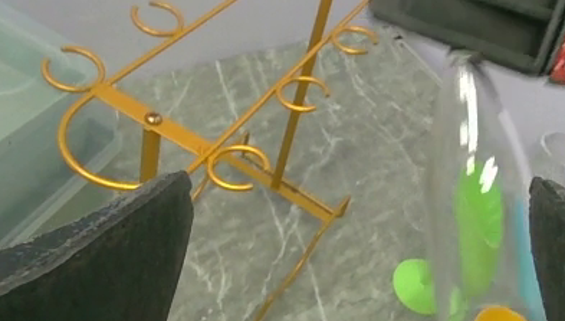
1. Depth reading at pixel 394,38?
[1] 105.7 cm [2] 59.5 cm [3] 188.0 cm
[1] 105.7 cm
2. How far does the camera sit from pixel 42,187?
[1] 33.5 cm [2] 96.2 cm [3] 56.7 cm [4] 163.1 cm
[3] 56.7 cm
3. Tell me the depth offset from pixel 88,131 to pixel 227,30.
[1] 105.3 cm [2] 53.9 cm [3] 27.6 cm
[3] 27.6 cm
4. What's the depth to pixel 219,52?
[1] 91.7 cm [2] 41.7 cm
[1] 91.7 cm
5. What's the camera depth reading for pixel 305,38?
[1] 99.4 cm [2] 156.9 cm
[1] 99.4 cm
